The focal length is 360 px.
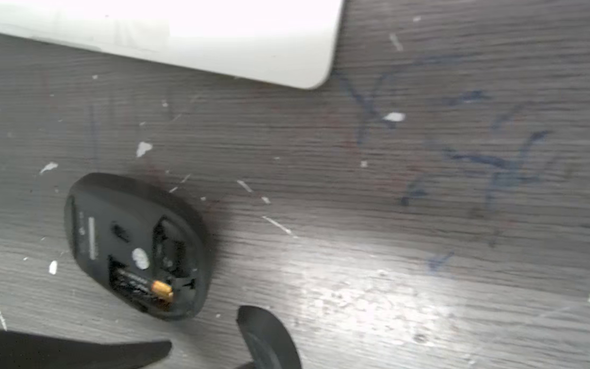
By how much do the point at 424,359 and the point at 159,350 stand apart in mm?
129

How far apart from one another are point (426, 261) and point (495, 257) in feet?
0.09

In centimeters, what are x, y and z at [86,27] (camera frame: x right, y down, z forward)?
(-11.5, -8.1, 20.1)

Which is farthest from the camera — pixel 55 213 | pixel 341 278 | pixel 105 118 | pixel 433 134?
pixel 55 213

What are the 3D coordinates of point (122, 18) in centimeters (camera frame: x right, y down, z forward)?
(-9.1, -8.2, 19.2)

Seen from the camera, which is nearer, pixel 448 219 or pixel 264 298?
pixel 448 219

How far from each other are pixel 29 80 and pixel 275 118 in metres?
0.17

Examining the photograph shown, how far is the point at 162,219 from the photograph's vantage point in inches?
6.57

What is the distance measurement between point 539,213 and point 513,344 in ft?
0.18

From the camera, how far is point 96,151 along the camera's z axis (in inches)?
8.47

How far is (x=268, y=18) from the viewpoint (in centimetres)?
16.5

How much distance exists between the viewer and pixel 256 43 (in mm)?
169

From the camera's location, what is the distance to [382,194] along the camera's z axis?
163 millimetres

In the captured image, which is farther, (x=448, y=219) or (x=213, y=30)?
(x=213, y=30)

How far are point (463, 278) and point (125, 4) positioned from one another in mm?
209

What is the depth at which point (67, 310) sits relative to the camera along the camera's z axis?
0.24 meters

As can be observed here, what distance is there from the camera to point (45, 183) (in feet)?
0.76

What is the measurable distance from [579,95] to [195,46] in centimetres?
16.9

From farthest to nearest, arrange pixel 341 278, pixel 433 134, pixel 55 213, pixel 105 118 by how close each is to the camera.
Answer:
pixel 55 213 > pixel 105 118 > pixel 341 278 > pixel 433 134

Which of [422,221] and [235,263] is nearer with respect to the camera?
[422,221]

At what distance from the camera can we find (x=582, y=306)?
141mm

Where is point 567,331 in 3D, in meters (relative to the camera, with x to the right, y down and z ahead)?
(0.113, 0.057, 0.144)

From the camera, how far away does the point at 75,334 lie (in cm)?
23.8
